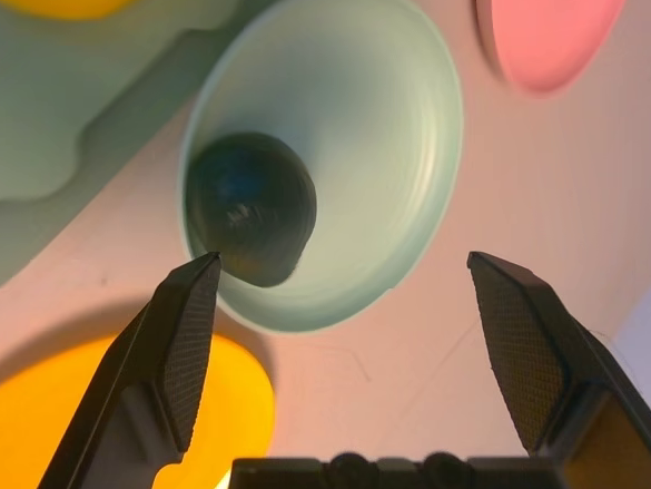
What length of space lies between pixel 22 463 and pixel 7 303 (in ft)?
0.287

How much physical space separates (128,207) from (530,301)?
0.170m

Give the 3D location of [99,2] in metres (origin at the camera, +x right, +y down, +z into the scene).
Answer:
(-0.081, -0.087, 0.152)

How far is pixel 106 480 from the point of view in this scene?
69mm

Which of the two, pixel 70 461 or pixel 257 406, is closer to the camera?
pixel 70 461

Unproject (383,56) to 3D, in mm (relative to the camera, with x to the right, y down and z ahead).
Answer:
(32, -104, 242)

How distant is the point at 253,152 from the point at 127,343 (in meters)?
0.131

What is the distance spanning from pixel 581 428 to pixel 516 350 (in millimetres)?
21

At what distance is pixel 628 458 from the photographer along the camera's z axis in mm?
72

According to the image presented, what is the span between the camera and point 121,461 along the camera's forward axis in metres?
0.074

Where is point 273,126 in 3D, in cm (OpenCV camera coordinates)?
(-2.7, -6.0, 22.0)

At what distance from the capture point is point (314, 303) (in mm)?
285

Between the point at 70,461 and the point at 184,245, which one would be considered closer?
the point at 70,461

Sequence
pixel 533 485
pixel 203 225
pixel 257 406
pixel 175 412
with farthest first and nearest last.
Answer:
1. pixel 257 406
2. pixel 203 225
3. pixel 175 412
4. pixel 533 485

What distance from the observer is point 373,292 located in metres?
0.309

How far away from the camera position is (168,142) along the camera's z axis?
0.643 feet

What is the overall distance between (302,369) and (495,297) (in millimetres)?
217

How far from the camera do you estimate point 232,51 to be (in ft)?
0.620

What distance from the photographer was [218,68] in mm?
190

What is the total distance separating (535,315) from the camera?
0.306ft

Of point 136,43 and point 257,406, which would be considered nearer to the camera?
point 136,43

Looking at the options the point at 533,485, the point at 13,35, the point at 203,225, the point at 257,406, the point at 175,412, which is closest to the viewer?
the point at 533,485

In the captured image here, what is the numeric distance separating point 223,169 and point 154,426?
133mm
